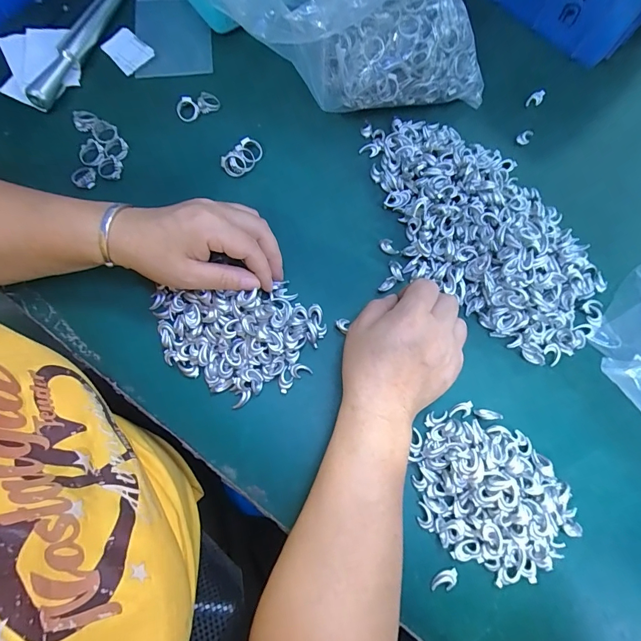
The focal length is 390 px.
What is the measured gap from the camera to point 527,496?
27.8cm

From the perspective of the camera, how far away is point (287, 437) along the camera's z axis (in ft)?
1.024

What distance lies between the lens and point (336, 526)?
24.1cm

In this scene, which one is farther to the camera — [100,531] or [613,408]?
[613,408]

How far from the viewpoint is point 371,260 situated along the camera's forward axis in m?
0.360

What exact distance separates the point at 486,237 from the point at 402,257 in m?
0.074

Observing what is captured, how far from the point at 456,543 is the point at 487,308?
0.188 metres

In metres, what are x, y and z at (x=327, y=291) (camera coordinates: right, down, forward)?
(0.007, -0.026, 0.351)

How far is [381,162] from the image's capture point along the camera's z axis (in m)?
0.383

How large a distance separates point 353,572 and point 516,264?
269 mm

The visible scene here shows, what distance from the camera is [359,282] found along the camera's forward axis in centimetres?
35.3

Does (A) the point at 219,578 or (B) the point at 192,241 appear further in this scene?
(A) the point at 219,578

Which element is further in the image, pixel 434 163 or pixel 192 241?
pixel 434 163

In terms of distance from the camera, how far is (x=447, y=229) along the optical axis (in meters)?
0.353

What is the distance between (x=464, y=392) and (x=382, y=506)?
12.5cm

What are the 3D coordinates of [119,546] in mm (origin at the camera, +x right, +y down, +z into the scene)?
(-110, 124, 211)

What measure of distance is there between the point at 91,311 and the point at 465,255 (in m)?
0.337

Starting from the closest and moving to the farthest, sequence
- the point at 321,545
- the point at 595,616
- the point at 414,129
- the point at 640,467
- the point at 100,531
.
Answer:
the point at 100,531
the point at 321,545
the point at 595,616
the point at 640,467
the point at 414,129

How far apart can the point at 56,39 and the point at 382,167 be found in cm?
41.4

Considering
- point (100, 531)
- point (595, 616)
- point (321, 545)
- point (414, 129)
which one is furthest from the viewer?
point (414, 129)

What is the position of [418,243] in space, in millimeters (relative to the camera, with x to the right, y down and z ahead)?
(89, -70, 352)

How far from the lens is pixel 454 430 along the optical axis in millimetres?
302

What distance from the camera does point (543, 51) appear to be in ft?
1.406
